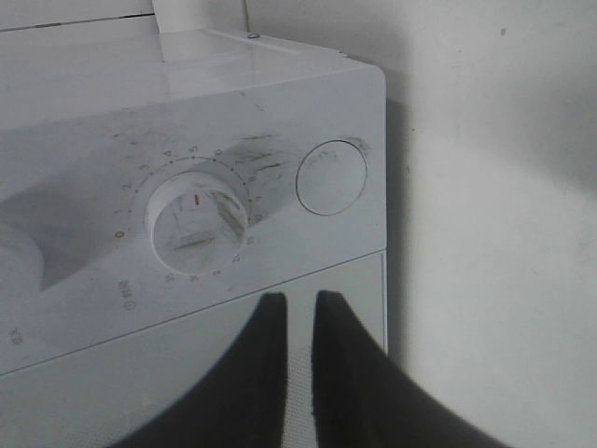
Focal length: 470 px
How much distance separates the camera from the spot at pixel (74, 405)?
20.1 centimetres

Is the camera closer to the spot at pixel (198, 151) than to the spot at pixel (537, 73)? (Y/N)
N

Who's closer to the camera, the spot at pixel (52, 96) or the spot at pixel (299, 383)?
The spot at pixel (52, 96)

